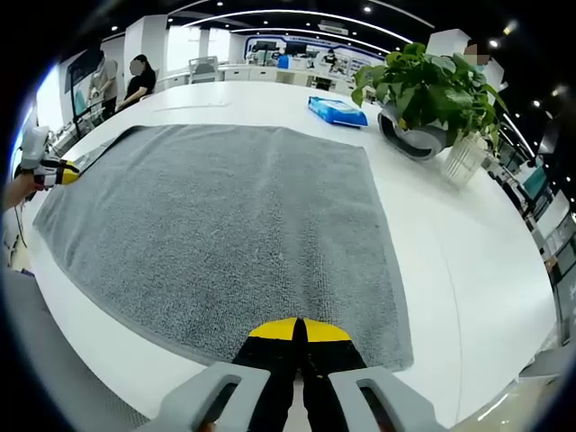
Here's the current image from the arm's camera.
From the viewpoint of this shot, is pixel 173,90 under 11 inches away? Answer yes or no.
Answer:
no
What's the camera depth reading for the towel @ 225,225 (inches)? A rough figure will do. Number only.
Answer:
6
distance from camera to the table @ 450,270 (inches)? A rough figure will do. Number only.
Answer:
6
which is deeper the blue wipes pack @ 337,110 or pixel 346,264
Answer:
blue wipes pack @ 337,110
